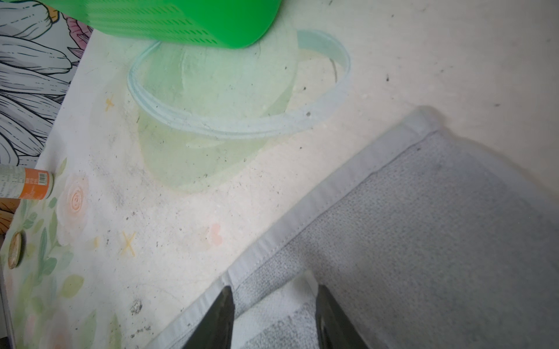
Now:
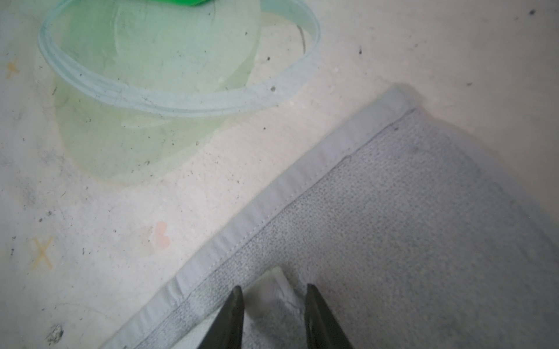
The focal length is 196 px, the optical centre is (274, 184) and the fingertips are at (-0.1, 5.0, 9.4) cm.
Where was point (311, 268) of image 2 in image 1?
[342, 269]
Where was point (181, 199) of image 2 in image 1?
[231, 206]
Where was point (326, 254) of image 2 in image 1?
[355, 258]
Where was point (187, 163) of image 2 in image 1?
[237, 176]
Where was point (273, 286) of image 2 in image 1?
[304, 284]
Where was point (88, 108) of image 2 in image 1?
[162, 132]
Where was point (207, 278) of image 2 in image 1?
[253, 273]
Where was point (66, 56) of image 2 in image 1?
[146, 93]
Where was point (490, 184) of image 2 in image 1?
[517, 199]
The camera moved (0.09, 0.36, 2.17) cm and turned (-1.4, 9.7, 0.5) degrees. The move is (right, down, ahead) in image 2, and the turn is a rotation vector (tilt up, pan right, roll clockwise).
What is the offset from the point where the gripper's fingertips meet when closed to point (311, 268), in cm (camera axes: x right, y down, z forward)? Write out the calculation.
In image 1: (342, 269)
Lens distortion: small
Without the rotation = (342, 269) rotated by (1.4, -9.7, -0.5) degrees = (307, 259)
Shift in y = 259 - 268 = -9 px, too small to triangulate
Estimated depth ≈ 9.9 cm
Right of the camera ≈ 1.9 cm
Down from the camera ≈ 4.0 cm
Offset = (right, down, depth) - fingertips = (1.9, 4.0, 9.9) - (-0.1, 5.0, 9.4) = (2.0, -1.0, 0.5) cm
Would the fingertips close on that exact spot? maybe
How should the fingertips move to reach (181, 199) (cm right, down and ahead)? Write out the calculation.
In image 1: (231, 206)
Lens distortion: small
Without the rotation = (231, 206) rotated by (1.4, -9.7, -0.5) degrees = (195, 203)
Shift in x = 195 - 181 = 14 px
Pixels from centre = 195 - 274 = -79 px
Depth = (focal length * move right - pixels from centre * move ahead) / shift = (196 * 0.09 - (-79) * 2.17) / 14 = (17.64 - (-171.43)) / 14 = 189.07 / 14 = 13.5 cm
Right of the camera = (x - centre x) * depth / focal length = (181 - 274) * 13.5 / 196 = -6.4 cm
Down from the camera = (y - centre y) * depth / focal length = (199 - 184) * 13.5 / 196 = 1.0 cm
Offset = (right, down, depth) - fingertips = (-6.4, 1.0, 13.5) - (-0.1, 5.0, 9.4) = (-6.3, -4.0, 4.1) cm
Would the fingertips close on that exact spot? no
